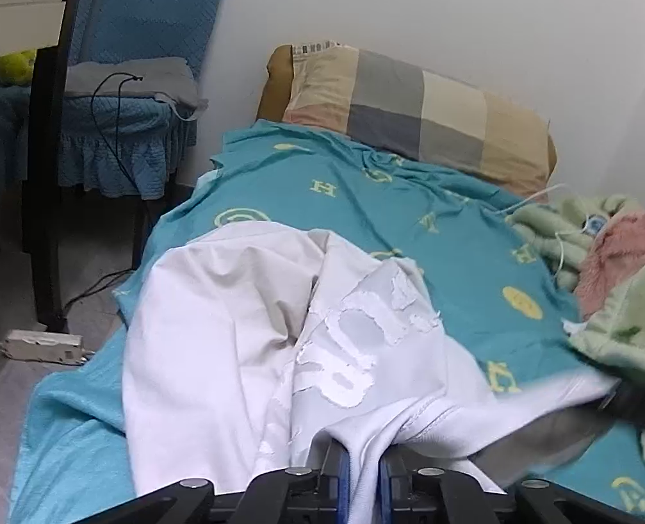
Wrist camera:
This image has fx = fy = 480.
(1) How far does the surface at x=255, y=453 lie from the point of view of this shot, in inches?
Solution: 10.6 in
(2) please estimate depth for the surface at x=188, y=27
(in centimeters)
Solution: 121.4 cm
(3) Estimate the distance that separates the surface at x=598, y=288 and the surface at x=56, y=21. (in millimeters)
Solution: 958 mm
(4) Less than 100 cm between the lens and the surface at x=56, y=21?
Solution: yes
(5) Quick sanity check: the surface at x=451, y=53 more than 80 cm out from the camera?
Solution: yes
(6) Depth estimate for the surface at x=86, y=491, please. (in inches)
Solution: 9.6 in
